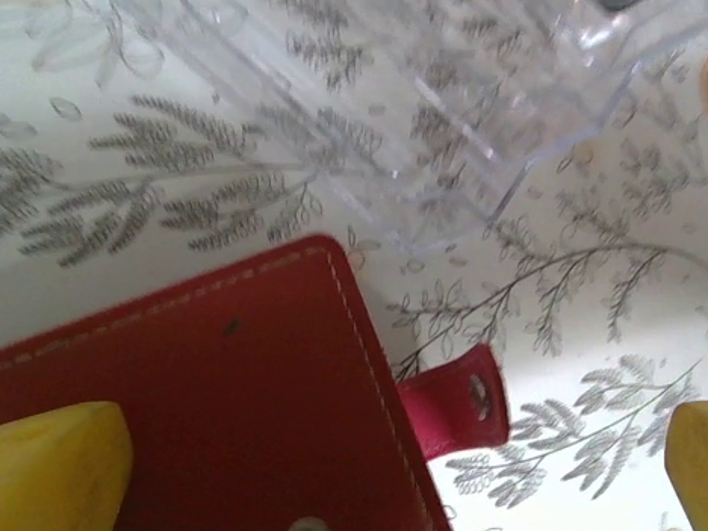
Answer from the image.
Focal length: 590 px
<question>How much do the fingers need to go left or right to get in line with the card holder at pixel (200, 421)? Tell me briefly.</question>
<answer>Best guess: 40 mm left.</answer>
<question>How far must I push the gripper forward so the fingertips line up with the card holder at pixel (200, 421)? Tell me briefly.</question>
<answer>Estimated 10 mm.</answer>
